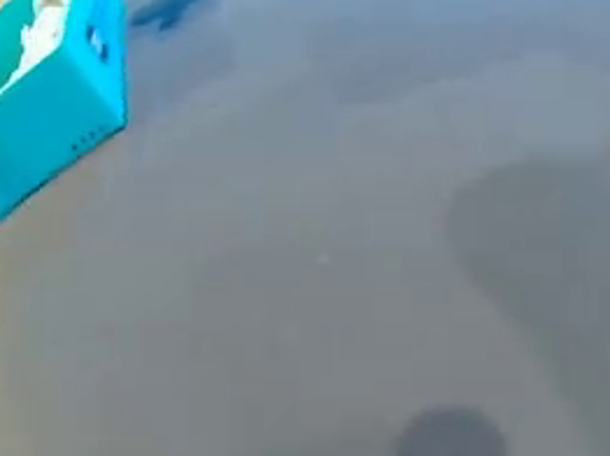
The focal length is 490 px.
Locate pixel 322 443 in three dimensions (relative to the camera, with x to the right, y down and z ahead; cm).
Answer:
(0.8, 14.2, 30.6)

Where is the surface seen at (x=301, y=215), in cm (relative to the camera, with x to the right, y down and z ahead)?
(-0.3, -1.1, 40.3)

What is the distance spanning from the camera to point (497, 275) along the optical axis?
32.8 cm

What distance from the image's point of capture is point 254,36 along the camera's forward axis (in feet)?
1.85

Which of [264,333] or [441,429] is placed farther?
[264,333]

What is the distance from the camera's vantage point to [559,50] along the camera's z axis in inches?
16.87

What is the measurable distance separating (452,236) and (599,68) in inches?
9.71

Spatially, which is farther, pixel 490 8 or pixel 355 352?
pixel 490 8

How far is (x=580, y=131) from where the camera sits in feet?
1.22

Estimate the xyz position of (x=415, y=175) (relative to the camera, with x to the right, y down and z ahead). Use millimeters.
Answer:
(87, -44, 391)

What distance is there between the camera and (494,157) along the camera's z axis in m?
0.38

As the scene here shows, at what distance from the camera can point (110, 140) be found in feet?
1.79

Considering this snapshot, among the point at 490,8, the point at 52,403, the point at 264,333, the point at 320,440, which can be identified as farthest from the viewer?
the point at 490,8

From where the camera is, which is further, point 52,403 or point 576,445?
point 52,403

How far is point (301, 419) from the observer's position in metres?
0.32

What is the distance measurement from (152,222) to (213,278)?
10.1 centimetres

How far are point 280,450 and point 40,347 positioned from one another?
27.8cm

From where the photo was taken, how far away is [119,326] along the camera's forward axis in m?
0.41

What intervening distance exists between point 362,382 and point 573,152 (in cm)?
25.5

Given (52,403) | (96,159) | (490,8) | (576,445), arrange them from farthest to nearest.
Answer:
(96,159), (490,8), (52,403), (576,445)

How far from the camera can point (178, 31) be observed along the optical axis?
62.9 centimetres

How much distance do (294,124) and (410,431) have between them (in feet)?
0.97

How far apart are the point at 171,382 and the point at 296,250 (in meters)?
0.14
